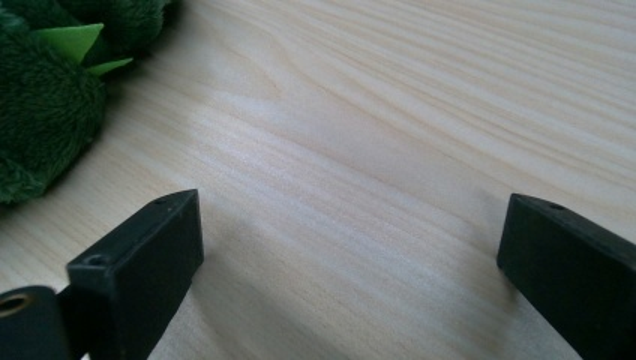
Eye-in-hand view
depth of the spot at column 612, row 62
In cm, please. 13.8
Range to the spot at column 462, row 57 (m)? 0.140
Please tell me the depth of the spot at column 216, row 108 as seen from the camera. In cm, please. 12.7
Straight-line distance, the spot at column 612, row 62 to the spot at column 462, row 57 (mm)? 63
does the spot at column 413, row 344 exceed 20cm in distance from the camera no
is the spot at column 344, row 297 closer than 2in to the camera no
